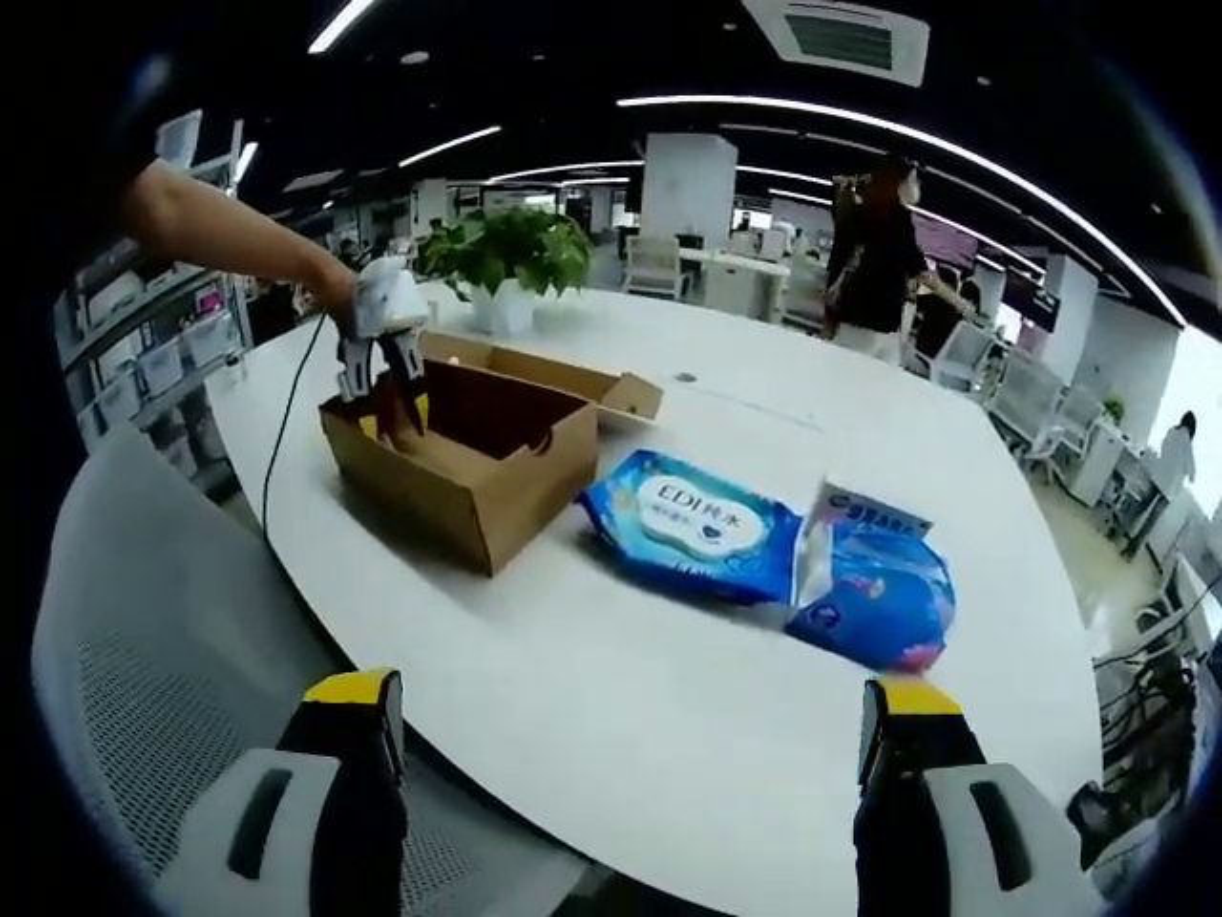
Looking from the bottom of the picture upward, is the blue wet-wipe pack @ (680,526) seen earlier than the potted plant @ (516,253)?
Yes.
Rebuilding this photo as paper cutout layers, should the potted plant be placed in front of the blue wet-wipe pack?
No.
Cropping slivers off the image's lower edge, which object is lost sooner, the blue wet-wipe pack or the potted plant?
The blue wet-wipe pack.
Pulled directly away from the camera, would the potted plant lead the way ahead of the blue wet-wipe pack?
Yes.
